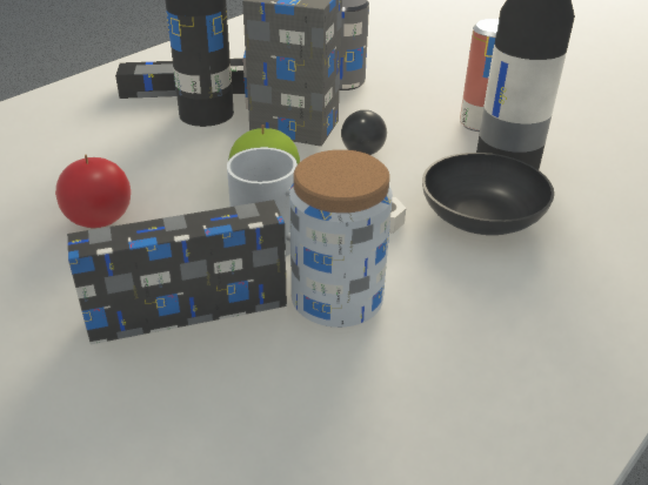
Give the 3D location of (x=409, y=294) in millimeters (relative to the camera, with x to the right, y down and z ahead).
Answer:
(82, 49, 679)

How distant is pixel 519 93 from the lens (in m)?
0.777

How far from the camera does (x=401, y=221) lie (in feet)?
2.501

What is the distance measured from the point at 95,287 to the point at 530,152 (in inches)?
20.07

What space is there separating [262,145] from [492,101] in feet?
0.865

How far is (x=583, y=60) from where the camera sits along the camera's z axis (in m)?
1.131

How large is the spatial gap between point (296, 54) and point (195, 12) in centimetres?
13.6

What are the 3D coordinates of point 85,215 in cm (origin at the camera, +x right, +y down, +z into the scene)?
(-24.7, -2.8, 71.8)

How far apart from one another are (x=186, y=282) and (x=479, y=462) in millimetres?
279

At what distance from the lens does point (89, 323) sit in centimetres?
60.1

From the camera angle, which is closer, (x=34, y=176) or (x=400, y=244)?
(x=400, y=244)

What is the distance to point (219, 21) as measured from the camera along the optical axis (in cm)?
87.6

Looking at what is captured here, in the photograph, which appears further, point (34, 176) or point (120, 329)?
point (34, 176)

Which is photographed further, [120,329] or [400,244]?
[400,244]

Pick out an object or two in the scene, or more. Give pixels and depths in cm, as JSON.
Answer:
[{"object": "jar", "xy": [339, 236], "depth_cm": 57.1}, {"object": "bowl", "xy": [487, 193], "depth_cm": 81.2}, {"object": "box", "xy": [179, 270], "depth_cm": 59.8}, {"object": "ball", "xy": [363, 132], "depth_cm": 84.7}]

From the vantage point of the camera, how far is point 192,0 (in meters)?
0.844

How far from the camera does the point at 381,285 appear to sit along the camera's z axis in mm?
634

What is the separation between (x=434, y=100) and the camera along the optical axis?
39.93 inches
